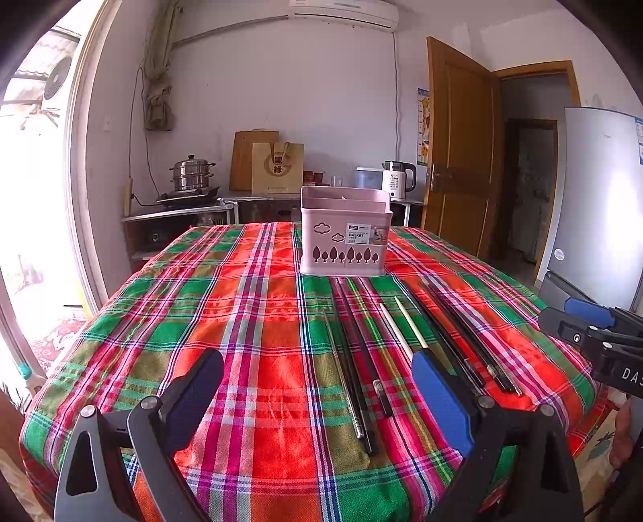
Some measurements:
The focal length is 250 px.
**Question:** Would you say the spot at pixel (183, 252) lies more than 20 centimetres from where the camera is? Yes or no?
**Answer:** yes

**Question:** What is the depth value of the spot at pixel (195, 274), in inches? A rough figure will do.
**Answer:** around 15 inches

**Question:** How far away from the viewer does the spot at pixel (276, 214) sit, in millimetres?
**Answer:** around 1615 millimetres

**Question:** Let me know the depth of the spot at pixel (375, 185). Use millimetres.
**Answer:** around 1525 millimetres

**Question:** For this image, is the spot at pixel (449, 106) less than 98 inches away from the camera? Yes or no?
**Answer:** yes

